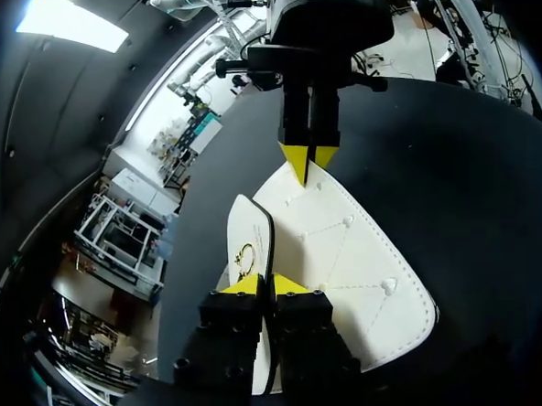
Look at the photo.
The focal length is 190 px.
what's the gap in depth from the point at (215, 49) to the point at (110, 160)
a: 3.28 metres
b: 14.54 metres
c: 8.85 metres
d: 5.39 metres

a: 3.28 metres

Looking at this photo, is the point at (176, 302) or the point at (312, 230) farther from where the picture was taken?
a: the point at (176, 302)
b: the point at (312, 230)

a: the point at (176, 302)

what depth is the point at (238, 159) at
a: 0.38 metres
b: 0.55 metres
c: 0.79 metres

b: 0.55 metres

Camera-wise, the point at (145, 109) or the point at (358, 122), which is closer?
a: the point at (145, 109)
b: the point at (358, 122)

b: the point at (358, 122)

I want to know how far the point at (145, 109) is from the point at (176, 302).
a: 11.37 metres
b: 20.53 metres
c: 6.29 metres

c: 6.29 metres

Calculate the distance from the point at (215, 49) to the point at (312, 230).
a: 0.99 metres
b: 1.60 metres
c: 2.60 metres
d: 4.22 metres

b: 1.60 metres

